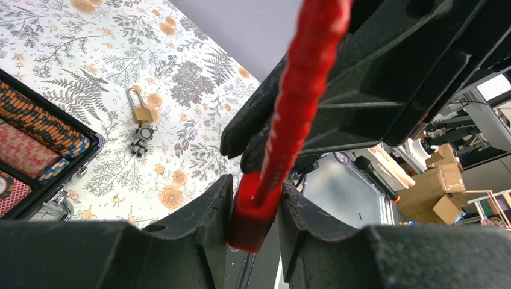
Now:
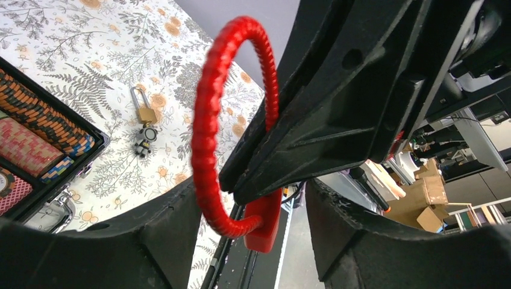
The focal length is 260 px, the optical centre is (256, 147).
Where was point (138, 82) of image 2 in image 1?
[133, 83]
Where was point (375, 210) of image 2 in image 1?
[383, 200]
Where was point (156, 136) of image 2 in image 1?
[153, 135]
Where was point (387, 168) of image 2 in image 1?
[397, 157]
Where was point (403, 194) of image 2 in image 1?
[412, 183]
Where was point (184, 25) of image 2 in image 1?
[179, 24]
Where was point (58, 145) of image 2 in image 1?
[54, 148]
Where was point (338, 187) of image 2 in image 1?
[343, 178]
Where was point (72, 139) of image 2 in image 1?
[67, 141]
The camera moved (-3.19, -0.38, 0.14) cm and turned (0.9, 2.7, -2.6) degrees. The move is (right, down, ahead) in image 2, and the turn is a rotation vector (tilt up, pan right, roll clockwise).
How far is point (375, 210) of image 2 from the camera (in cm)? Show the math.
In image 1: (383, 200)
Lens distortion: small
With the camera's turn undone = (383, 200) rotated by (-0.9, -2.7, 2.6) degrees = (366, 208)
Disparity in x = 366 − 375 = -9 px, too small to triangulate
Depth by eye ≈ 96.4 cm
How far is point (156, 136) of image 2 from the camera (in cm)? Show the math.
In image 1: (153, 135)
Lens distortion: small
With the camera's turn undone = (153, 135) rotated by (-0.9, -2.7, 2.6) degrees = (139, 134)
Disparity in x = 139 − 156 = -17 px
Pixels from centre = 139 − 256 = -117 px
Depth = (focal length × move right − pixels from centre × move ahead) / disparity = (260 × (-3.19) − (-117) × 0.14) / (-17) = (-829.4 − (-16.38)) / (-17) = -813.02 / (-17) = 47.8 cm
